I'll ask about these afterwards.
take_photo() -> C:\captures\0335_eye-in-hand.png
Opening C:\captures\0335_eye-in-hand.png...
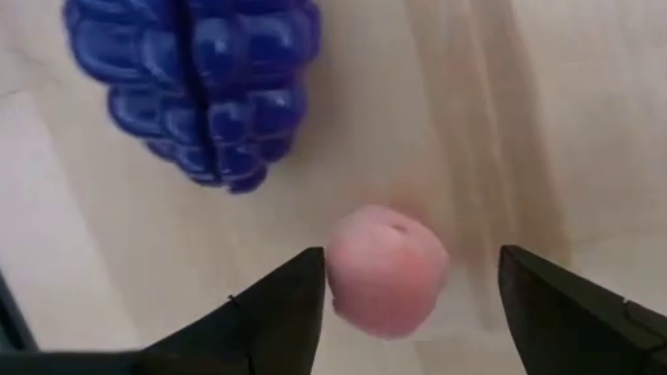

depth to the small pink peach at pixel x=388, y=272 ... 4 in
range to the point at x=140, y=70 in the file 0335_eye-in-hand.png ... 3 in
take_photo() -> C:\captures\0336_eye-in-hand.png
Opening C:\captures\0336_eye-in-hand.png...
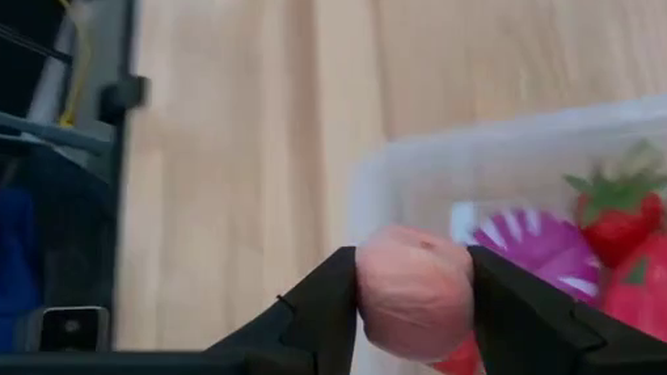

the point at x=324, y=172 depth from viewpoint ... 10 in
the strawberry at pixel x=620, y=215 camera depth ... 6 in
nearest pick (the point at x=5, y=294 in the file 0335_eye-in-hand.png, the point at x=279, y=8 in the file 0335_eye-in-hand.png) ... the point at x=279, y=8 in the file 0335_eye-in-hand.png
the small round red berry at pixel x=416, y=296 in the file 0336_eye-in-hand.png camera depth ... 3 in
